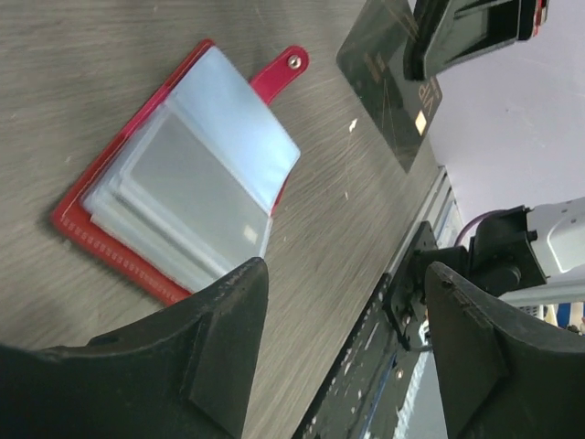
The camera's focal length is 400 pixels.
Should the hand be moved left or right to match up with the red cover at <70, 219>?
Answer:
Left.
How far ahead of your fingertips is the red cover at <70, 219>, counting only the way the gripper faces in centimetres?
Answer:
2.1 cm.
